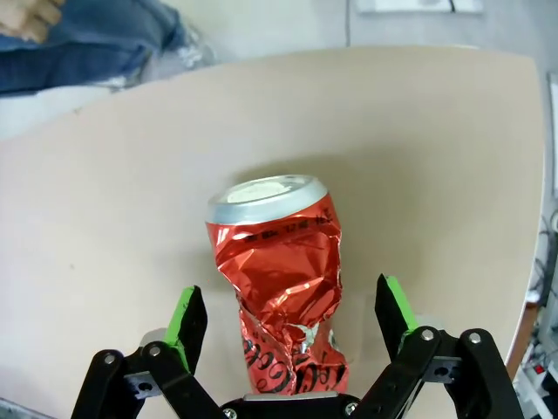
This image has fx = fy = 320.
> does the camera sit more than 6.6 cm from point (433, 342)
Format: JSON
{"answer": true}
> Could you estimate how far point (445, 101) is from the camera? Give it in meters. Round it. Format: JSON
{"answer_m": 0.13}
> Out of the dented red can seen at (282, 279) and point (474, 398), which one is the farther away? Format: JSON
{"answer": "dented red can seen at (282, 279)"}
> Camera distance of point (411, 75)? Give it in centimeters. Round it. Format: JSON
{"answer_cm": 13}
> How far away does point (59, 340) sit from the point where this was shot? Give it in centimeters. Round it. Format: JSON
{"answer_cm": 20}
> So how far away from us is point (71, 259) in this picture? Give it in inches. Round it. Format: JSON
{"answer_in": 7}
